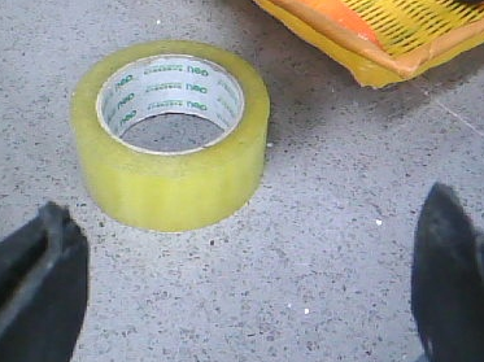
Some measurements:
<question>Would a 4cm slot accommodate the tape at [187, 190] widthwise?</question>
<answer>no</answer>
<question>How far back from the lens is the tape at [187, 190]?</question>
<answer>12.9in</answer>
